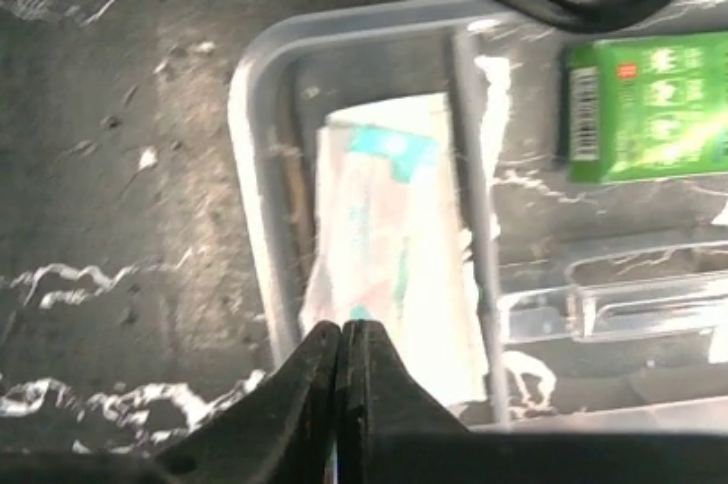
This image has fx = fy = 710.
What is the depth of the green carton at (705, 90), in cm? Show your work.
True size ≈ 3.2 cm
Edges: (701, 35), (712, 172)
Size in the image = √((712 − 701)² + (172 − 35)²) = 137 px
Depth = focal length × true size / size in the image = 710 × 3.2 / 137 = 16.6 cm
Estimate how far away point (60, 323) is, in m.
0.20
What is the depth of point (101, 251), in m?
0.20
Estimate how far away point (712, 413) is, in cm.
20.8
